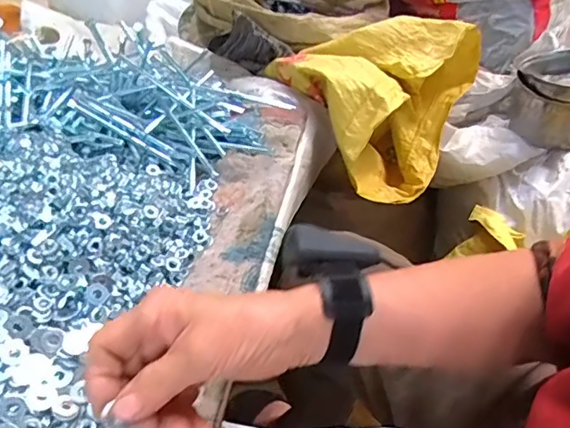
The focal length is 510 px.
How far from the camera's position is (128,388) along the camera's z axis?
1.021 ft

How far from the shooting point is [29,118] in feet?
1.89

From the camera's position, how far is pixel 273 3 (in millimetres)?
853

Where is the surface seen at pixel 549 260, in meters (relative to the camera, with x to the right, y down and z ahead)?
(0.186, 0.033, 0.344)

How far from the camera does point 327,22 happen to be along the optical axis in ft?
2.56

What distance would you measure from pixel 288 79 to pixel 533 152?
409mm

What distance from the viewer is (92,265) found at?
1.582 feet

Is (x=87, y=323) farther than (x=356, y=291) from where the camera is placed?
Yes

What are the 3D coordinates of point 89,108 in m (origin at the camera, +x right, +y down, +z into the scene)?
(-0.215, -0.117, 0.602)

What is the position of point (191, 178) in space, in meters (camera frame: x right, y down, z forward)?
(-0.102, -0.040, 0.589)

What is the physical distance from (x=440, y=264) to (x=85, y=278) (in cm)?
30.9

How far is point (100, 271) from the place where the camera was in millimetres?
481

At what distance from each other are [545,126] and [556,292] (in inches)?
21.99

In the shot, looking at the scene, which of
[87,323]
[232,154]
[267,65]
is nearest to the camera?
[87,323]

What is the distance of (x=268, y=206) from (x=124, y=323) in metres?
0.25

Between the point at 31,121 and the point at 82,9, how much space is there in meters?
0.85

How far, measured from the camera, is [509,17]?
33.57 inches

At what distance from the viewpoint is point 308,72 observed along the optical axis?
0.65 m

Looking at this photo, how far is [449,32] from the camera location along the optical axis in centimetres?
68.6

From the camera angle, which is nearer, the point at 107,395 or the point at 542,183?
the point at 107,395

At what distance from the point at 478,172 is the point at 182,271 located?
1.610ft

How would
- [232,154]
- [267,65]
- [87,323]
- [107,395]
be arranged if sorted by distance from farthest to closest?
[267,65], [232,154], [87,323], [107,395]
